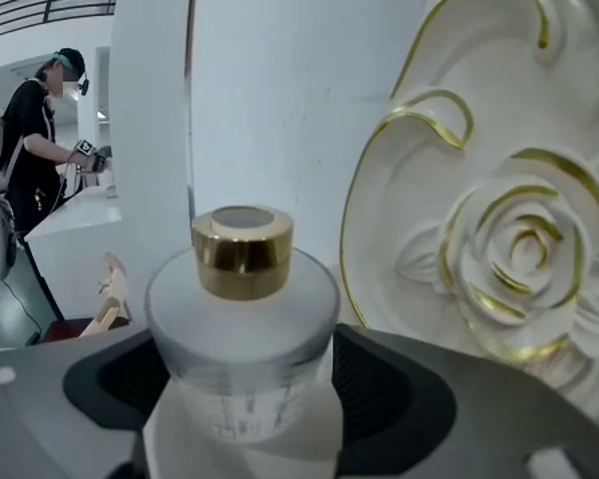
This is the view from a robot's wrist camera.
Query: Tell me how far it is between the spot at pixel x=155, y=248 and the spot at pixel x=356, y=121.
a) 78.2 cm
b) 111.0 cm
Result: a
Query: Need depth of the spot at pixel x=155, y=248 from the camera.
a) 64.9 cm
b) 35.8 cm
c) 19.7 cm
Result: a
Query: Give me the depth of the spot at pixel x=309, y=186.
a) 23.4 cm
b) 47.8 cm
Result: a
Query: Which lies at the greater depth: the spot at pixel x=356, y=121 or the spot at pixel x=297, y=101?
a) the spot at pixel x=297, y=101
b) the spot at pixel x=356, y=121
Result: a
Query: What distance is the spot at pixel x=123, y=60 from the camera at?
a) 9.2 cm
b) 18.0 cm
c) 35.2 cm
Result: c
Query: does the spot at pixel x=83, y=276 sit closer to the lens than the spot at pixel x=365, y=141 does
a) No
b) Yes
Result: a
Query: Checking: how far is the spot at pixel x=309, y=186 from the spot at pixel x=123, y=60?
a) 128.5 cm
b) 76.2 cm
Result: b
